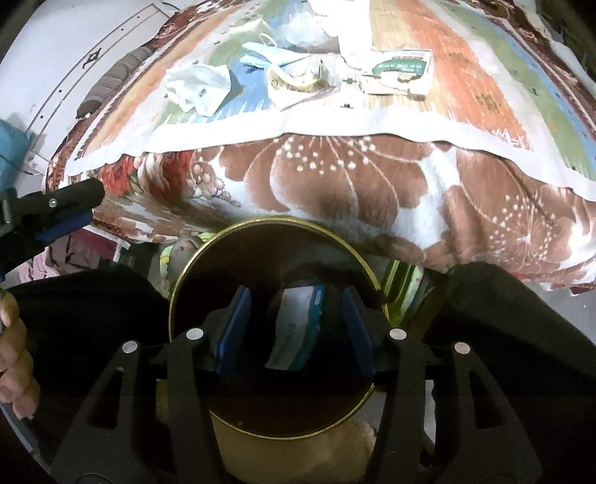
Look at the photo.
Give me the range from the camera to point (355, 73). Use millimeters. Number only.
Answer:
221
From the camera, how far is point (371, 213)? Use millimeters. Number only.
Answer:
206
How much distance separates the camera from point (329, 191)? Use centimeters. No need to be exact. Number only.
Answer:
20
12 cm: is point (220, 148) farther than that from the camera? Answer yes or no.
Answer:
yes
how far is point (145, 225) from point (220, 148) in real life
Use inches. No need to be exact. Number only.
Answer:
20
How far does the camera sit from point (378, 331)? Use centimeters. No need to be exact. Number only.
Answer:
8
